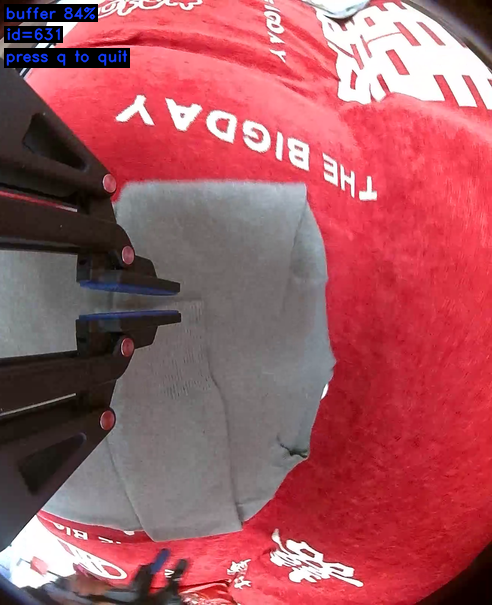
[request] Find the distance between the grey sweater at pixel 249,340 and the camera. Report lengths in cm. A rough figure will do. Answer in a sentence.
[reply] The z-distance from the camera to the grey sweater at pixel 249,340 is 20 cm.
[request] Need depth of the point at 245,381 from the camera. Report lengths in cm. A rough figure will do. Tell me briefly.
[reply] The point at 245,381 is at a depth of 21 cm.
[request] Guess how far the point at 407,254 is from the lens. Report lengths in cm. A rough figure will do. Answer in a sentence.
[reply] Relative to the camera, the point at 407,254 sits at a depth of 17 cm.
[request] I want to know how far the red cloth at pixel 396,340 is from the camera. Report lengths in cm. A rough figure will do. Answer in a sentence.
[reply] The red cloth at pixel 396,340 sits 18 cm from the camera.
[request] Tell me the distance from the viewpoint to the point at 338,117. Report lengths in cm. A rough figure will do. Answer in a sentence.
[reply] Relative to the camera, the point at 338,117 sits at a depth of 24 cm.
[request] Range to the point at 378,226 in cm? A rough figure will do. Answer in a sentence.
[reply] The point at 378,226 has a depth from the camera of 22 cm.
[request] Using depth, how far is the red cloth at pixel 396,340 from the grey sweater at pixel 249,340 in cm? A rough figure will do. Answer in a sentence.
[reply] The segment joining the red cloth at pixel 396,340 and the grey sweater at pixel 249,340 has a length of 14 cm.
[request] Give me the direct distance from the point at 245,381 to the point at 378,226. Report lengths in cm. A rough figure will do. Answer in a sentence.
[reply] Going straight from the point at 245,381 to the point at 378,226 covers 22 cm.
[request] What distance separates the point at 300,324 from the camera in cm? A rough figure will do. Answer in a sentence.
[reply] The distance between the lens and the point at 300,324 is 22 cm.
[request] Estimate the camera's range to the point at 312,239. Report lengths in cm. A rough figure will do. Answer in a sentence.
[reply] Measured from the camera, the point at 312,239 is 21 cm away.
